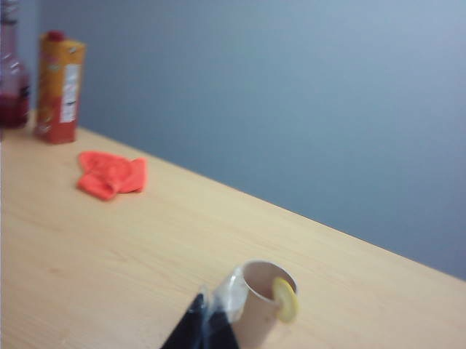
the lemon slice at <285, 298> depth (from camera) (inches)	15.3
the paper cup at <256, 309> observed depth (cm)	40.0
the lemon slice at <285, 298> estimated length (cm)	5.2
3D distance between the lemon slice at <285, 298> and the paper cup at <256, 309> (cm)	3.9
